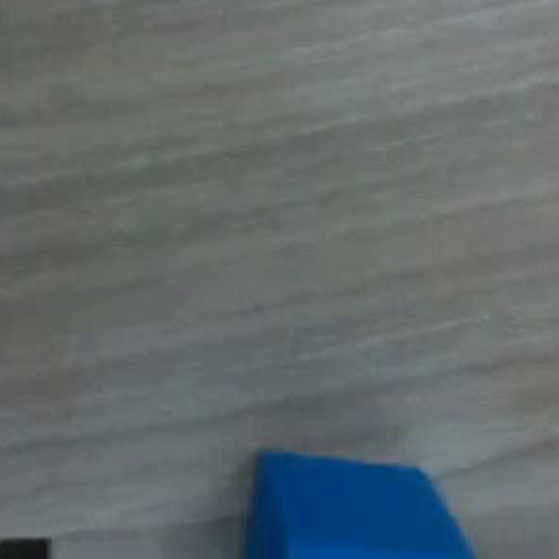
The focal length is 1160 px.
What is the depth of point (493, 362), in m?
0.171
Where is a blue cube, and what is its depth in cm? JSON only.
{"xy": [352, 539], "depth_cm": 15.2}
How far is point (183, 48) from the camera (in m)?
0.159
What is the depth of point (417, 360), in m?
0.171
